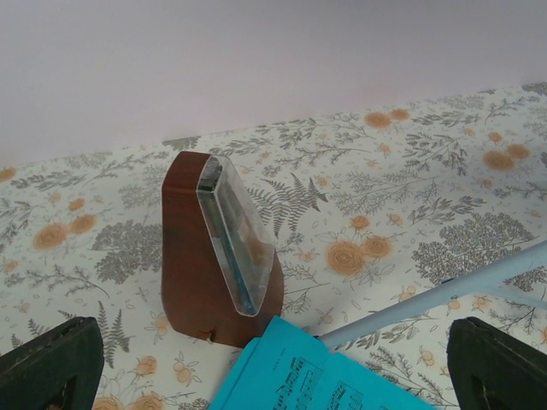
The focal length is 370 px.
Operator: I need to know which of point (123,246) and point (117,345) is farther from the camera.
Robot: Point (123,246).
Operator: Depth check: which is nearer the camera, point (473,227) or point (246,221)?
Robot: Point (246,221).
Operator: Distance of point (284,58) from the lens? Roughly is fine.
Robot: Around 51 centimetres.
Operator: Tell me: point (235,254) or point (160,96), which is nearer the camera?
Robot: Point (235,254).
